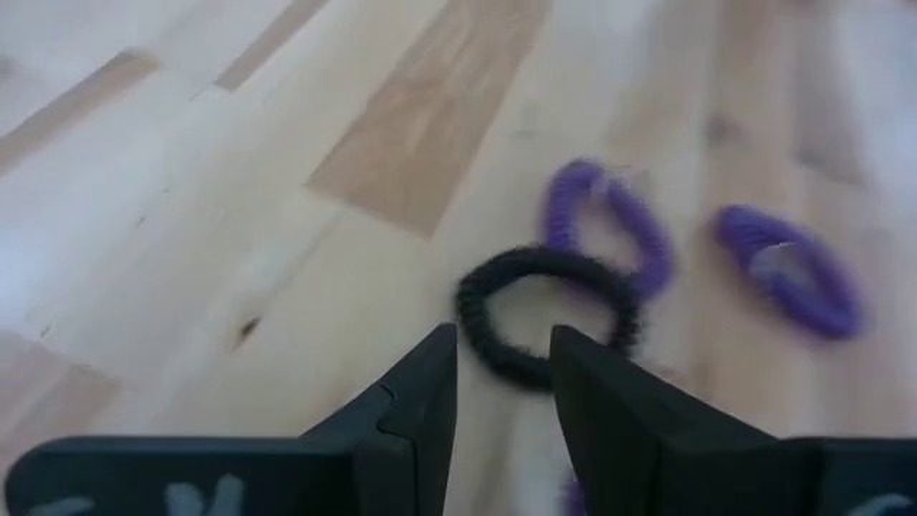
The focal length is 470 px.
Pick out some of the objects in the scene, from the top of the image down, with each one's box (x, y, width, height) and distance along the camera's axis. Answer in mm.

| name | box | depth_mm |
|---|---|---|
| purple hair tie | [544, 159, 129, 141] | 172 |
| purple hair tie | [715, 205, 148, 135] | 172 |
| black hair tie | [456, 247, 183, 144] | 131 |

